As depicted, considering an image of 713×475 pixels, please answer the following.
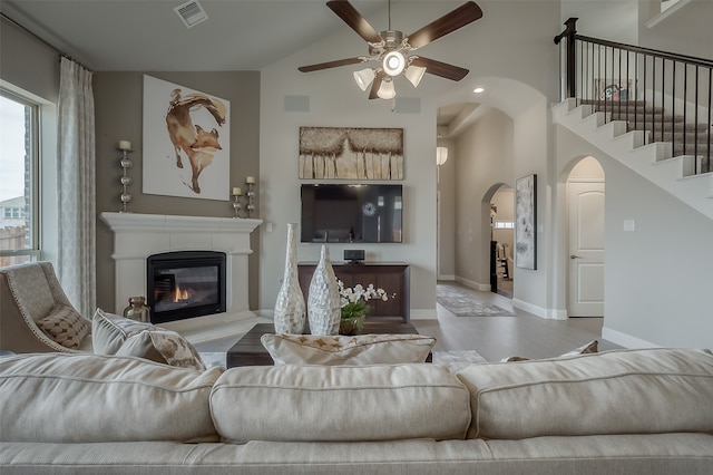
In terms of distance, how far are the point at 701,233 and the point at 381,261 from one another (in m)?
3.18

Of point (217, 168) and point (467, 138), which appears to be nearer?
point (217, 168)

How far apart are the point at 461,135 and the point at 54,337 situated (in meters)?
8.22

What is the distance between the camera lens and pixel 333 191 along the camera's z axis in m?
4.59

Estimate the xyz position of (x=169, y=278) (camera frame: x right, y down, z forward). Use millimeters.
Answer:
(-2205, 480, 4008)

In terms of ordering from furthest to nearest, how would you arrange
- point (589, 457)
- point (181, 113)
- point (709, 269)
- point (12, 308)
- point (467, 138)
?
1. point (467, 138)
2. point (181, 113)
3. point (709, 269)
4. point (12, 308)
5. point (589, 457)

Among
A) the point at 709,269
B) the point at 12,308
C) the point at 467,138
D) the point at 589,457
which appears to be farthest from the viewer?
the point at 467,138

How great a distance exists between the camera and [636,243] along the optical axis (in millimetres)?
3502

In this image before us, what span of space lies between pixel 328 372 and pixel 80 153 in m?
3.97

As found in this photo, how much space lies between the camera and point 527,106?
16.9 feet

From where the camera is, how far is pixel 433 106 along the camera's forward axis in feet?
15.5

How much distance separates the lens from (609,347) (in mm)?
3621

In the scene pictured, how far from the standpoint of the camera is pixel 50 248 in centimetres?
330

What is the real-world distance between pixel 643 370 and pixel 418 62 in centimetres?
307

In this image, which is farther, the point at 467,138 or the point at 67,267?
the point at 467,138

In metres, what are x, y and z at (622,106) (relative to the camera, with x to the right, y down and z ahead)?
(3.45, -1.70, 4.41)

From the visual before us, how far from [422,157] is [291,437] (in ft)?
14.5

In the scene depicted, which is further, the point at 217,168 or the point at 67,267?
the point at 217,168

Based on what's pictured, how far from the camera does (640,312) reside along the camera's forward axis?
347 cm

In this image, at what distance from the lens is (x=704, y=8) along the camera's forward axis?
13.2 feet

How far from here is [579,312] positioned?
4.82 metres

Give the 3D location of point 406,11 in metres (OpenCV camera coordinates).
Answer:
(0.67, -3.07, 4.61)

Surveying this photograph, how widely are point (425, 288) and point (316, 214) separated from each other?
5.89 feet
